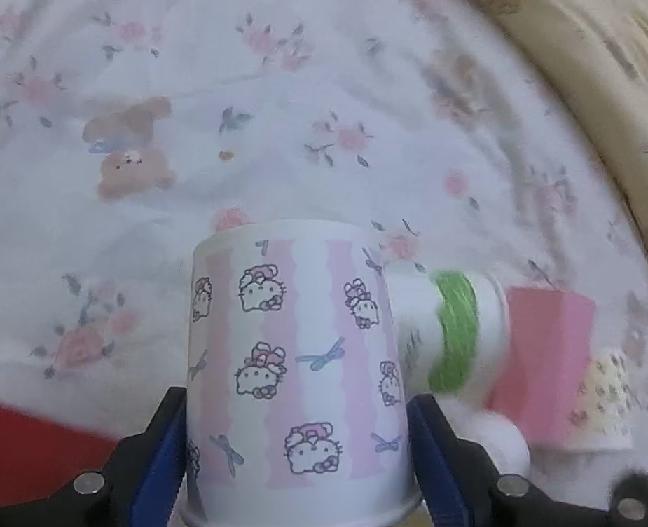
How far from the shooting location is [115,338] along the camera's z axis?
0.630ft

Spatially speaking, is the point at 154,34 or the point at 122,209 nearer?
the point at 122,209

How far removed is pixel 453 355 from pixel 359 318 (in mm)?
111

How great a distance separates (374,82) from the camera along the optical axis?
290 millimetres

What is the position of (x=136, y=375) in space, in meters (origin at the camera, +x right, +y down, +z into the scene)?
(-0.091, 0.054, 0.192)

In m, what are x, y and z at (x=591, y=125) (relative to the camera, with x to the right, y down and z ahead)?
(0.256, -0.134, 0.341)

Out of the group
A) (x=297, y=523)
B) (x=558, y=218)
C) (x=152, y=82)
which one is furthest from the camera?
(x=558, y=218)

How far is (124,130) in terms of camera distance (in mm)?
216

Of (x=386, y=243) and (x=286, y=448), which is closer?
(x=286, y=448)

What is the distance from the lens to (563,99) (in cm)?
35.2

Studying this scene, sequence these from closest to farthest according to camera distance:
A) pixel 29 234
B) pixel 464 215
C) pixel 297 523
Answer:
pixel 297 523 → pixel 29 234 → pixel 464 215

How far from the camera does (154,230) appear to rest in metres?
0.211

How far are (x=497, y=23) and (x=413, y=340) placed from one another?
341 mm

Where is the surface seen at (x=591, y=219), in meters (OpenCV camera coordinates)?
(0.234, -0.042, 0.325)

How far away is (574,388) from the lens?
0.767ft

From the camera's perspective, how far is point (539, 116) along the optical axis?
332 mm

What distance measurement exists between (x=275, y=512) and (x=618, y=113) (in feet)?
1.359

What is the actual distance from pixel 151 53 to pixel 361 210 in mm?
165

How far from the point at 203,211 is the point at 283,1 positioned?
0.180 metres

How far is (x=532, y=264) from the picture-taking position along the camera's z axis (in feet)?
0.989

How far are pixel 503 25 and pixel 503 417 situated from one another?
13.64 inches

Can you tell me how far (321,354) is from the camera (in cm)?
9.0
